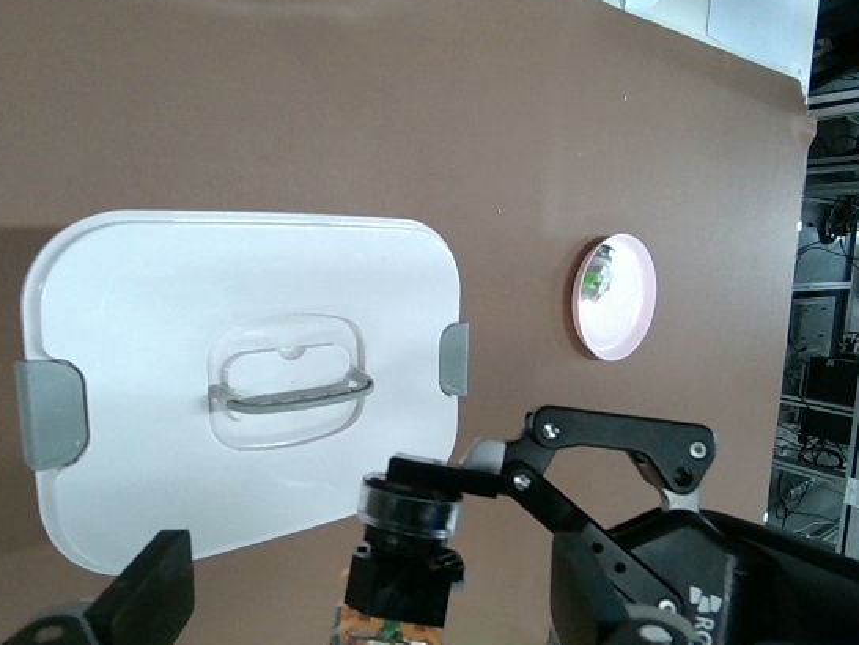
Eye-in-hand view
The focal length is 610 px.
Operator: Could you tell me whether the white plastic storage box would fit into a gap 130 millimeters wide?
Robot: no
